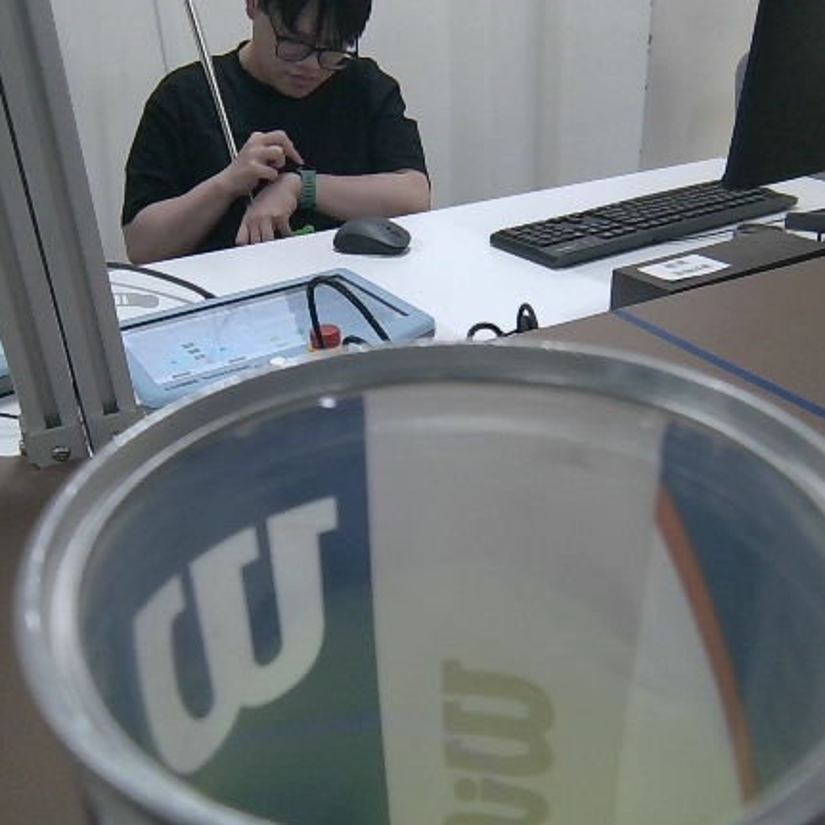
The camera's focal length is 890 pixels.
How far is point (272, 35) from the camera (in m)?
1.444
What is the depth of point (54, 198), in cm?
45.0
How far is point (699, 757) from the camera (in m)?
0.152
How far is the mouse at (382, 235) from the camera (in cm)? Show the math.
Physical size ~ 10.1 cm
Opposite edges: (336, 233), (410, 237)
Size in pixels = sqrt((410 - 336)**2 + (237 - 233)**2) = 74 px
Depth = focal length * physical size / size in pixels = 890 * 10.1 / 74 = 121.5 cm
